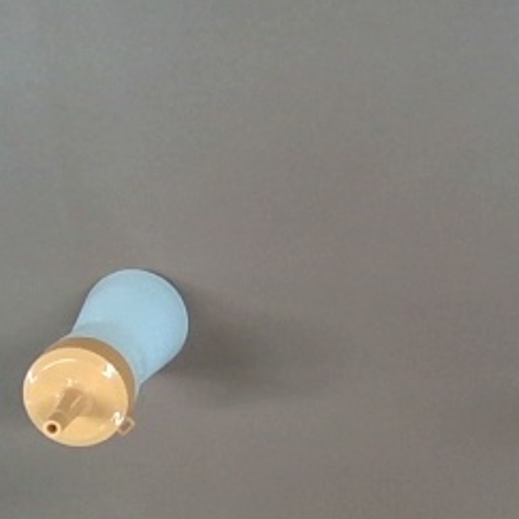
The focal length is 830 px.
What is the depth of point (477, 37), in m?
0.507
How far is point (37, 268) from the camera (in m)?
0.554
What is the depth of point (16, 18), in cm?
50.7
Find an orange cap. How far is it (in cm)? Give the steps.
Position in the image: (80, 383)
Endpoints: (24, 391), (135, 391)
Apparent size = 135 - 24 = 111 px
Physical size ≈ 5.6 cm
Distance = focal length × physical size / apparent size = 830 × 5.6 / 111 = 41.9 cm
